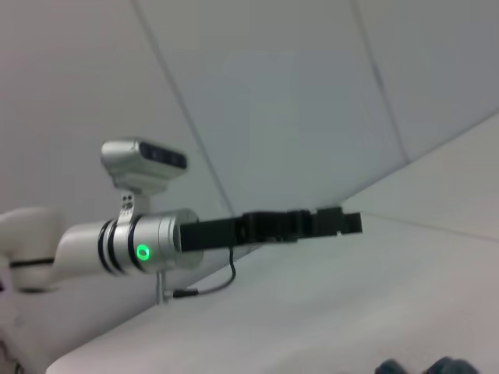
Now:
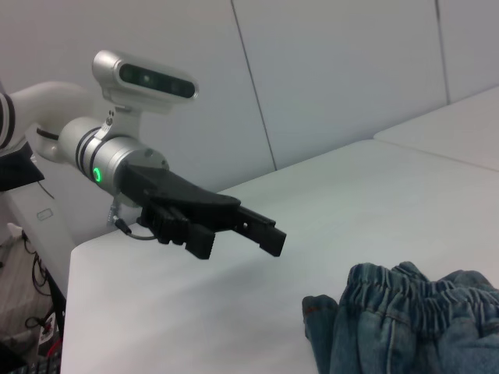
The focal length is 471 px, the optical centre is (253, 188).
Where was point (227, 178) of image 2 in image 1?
[202, 265]
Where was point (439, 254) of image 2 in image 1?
[425, 336]
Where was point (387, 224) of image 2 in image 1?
[368, 304]
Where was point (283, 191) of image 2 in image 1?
[260, 273]
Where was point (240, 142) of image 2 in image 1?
hidden
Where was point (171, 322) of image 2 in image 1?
out of view
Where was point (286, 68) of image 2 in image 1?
[248, 149]
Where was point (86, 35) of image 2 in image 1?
[42, 144]
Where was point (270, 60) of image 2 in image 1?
[231, 143]
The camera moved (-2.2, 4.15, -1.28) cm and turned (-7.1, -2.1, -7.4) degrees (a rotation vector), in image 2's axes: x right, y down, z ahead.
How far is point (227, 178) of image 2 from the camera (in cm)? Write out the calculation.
Same point in image 1: (202, 265)
Lens distortion: small
With the camera's turn undone = (202, 265) rotated by (7.1, 2.1, 7.4) degrees = (214, 200)
Disparity in y = 200 - 178 = 22 px
Pixels from centre = 200 - 188 = 12 px
Depth = (focal length × move down - pixels from centre × move ahead) / disparity = (471 × 4.15 - 12 × (-1.28)) / 22 = (1954.65 - (-15.36)) / 22 = 1970.01 / 22 = 89.5 cm
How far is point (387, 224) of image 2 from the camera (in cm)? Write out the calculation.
Same point in image 1: (368, 304)
Lens distortion: small
With the camera's turn undone = (368, 304) rotated by (7.1, 2.1, 7.4) degrees = (371, 259)
Disparity in y = 259 - 224 = 35 px
Pixels from centre = 259 - 188 = 71 px
Depth = (focal length × move down - pixels from centre × move ahead) / disparity = (471 × 4.15 - 71 × (-1.28)) / 35 = (1954.65 - (-90.88)) / 35 = 2045.53 / 35 = 58.4 cm
